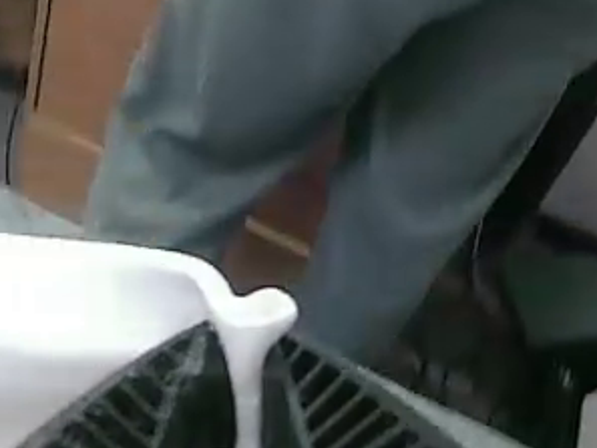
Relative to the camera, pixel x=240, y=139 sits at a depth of 0.76 m.
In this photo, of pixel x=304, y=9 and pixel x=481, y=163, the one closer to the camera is pixel x=304, y=9.
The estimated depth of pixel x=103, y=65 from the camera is 1.27 m.
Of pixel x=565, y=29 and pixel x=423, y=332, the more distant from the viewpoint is pixel x=423, y=332.
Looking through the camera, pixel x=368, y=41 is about 0.66 m away.
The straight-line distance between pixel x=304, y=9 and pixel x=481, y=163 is 0.25 m.
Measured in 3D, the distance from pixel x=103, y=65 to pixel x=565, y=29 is 0.76 m.
